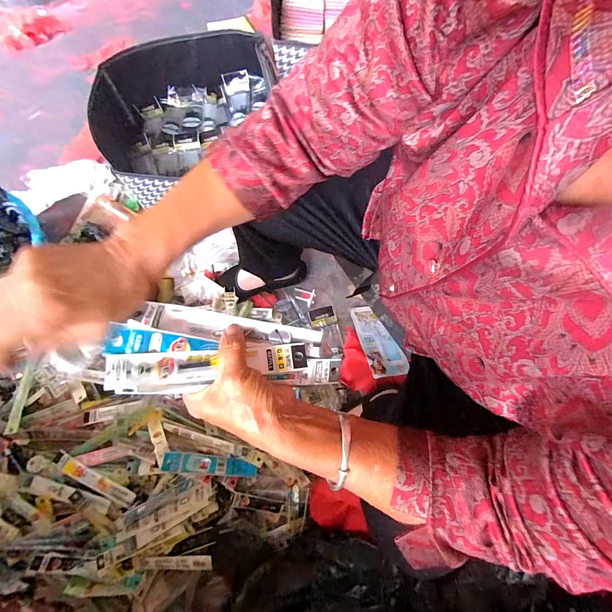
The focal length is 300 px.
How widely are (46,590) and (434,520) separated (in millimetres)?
822

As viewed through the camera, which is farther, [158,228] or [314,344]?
[314,344]

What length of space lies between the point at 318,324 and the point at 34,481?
646 millimetres

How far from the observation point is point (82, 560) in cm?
58.8

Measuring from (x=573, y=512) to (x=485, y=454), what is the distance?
6.8 cm

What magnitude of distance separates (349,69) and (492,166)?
118 millimetres

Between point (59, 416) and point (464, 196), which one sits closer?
point (464, 196)

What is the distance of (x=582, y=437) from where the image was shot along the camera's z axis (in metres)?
0.149

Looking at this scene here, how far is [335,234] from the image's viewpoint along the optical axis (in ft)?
1.311

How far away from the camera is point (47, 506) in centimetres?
59.5

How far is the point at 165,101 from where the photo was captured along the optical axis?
79.6 centimetres

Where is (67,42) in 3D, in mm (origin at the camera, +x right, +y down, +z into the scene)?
(-701, -777, 910)

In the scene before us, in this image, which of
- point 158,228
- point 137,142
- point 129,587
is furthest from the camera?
point 137,142

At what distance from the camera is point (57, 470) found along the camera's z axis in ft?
1.976

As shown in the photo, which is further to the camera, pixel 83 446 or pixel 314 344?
pixel 83 446

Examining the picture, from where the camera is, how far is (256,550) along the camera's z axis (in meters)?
0.592

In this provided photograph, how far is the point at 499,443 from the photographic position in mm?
245

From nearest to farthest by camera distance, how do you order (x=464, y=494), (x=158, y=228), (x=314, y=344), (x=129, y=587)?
1. (x=464, y=494)
2. (x=158, y=228)
3. (x=314, y=344)
4. (x=129, y=587)

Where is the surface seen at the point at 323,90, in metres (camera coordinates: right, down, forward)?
(0.013, -0.157, 0.222)

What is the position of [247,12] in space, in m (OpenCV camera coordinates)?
(-0.175, -0.890, 0.926)

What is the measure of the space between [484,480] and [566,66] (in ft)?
0.803

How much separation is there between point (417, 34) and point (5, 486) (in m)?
0.913

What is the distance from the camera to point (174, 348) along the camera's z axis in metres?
0.249
